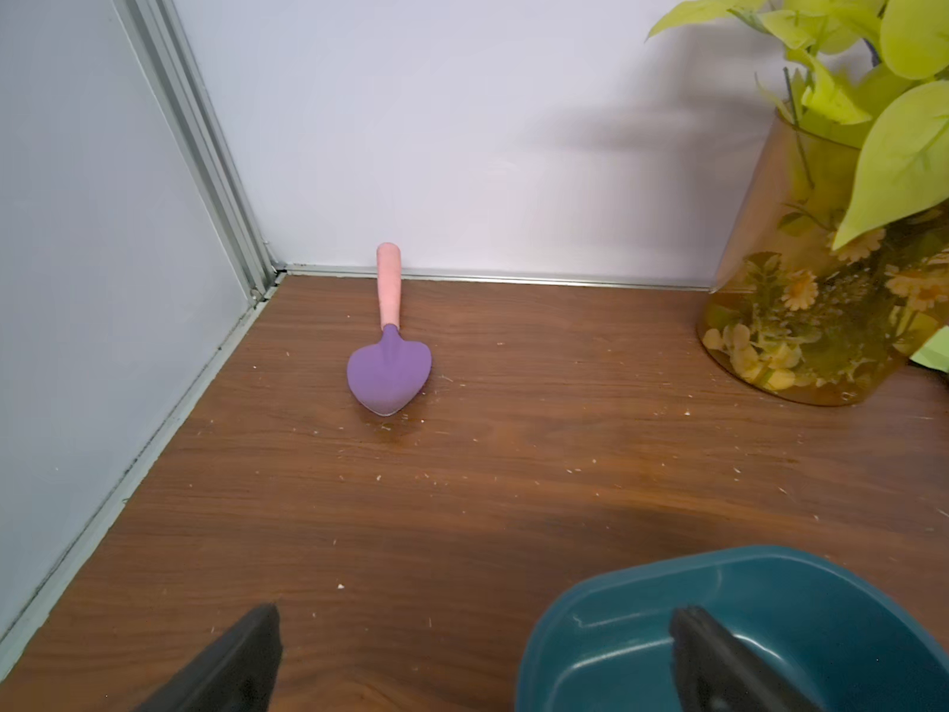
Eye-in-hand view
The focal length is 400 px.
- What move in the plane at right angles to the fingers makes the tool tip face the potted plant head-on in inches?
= 7.5 right / 2.8 up
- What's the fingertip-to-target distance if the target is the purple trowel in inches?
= 10.4
